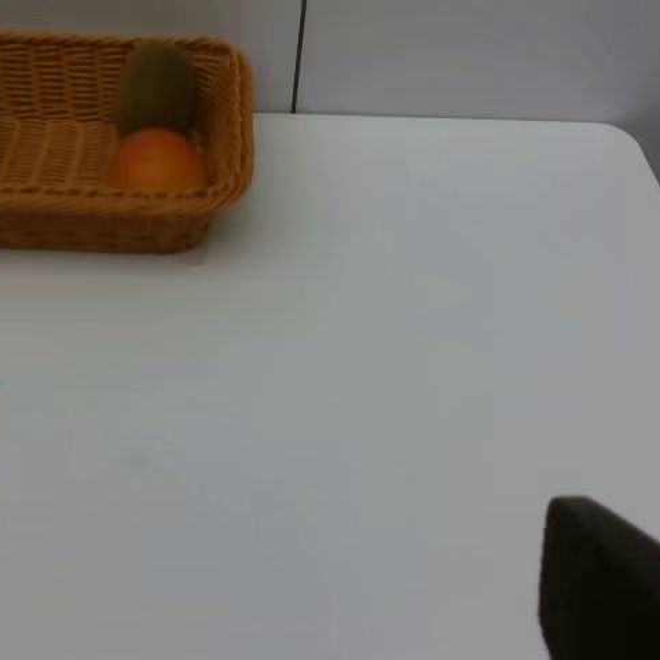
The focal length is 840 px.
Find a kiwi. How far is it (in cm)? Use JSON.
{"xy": [157, 81], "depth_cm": 60.0}
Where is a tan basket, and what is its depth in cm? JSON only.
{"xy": [29, 189], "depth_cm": 51.7}
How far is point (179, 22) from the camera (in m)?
0.656
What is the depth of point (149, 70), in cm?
60.2
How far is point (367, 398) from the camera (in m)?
0.489
